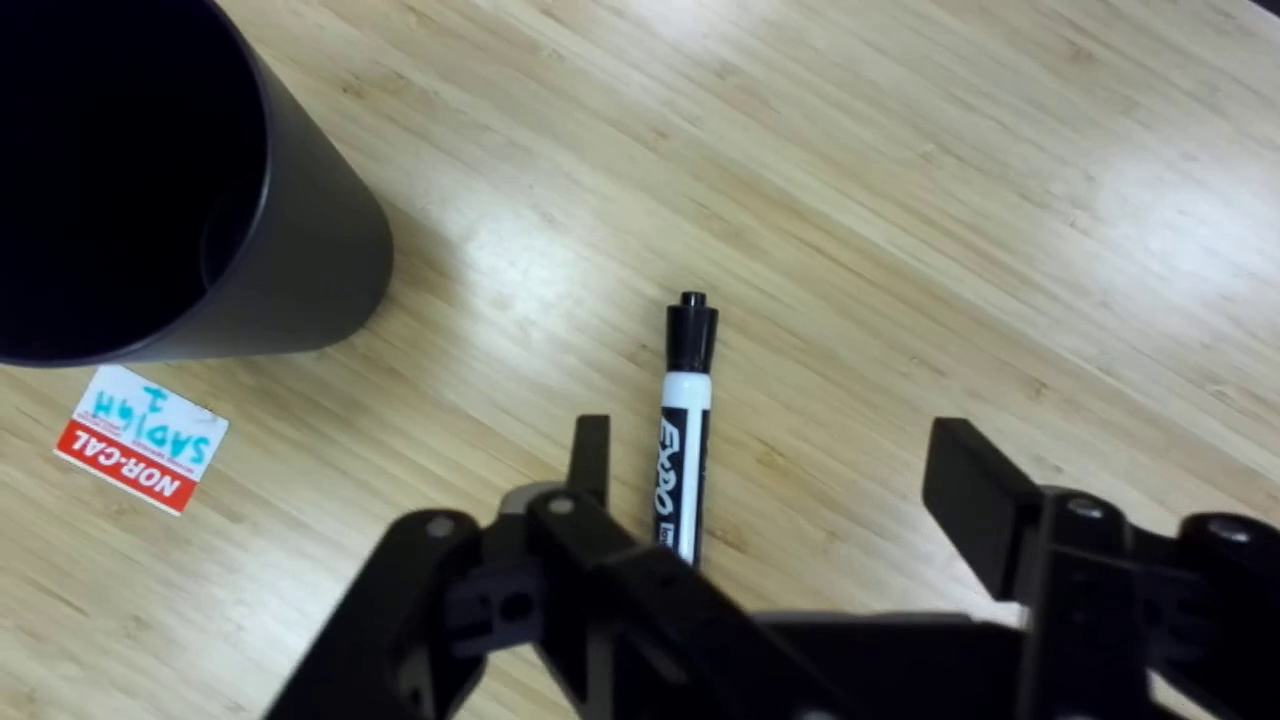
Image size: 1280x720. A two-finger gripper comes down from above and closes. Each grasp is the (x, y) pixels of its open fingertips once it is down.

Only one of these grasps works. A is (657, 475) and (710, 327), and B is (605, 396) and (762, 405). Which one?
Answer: B

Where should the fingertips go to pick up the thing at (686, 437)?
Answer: [[630, 413], [736, 421]]

